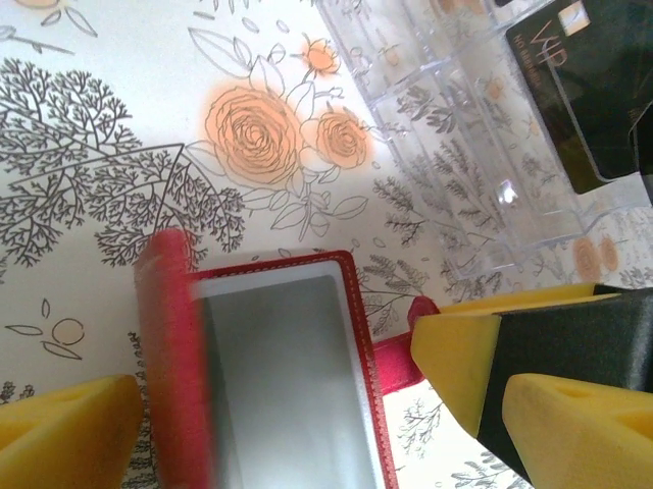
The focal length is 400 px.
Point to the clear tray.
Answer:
[449,132]

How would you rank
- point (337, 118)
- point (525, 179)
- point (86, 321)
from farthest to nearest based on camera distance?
point (525, 179)
point (337, 118)
point (86, 321)

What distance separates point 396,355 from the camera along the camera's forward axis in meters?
0.161

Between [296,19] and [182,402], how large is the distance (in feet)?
0.523

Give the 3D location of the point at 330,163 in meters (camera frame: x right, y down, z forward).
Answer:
(0.000, -0.035, 0.170)

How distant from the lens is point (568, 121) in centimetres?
18.3

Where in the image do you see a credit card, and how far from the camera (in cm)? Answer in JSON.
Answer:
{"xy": [587, 92], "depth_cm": 17.7}

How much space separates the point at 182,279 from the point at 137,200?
3.5cm

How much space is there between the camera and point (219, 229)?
0.452 ft

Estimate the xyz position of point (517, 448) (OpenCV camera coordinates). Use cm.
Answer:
(4.4, 4.8, 9.3)

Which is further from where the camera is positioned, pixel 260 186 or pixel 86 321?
pixel 260 186

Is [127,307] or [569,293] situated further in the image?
[569,293]

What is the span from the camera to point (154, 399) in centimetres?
11.0

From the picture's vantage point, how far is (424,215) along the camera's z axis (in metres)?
0.198

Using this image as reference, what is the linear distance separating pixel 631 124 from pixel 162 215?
19.9 cm

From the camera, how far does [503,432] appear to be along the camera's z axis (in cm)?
10.4

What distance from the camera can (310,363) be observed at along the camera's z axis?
0.138 metres

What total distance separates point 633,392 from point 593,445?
1.8 cm

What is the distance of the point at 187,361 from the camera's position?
0.103 metres
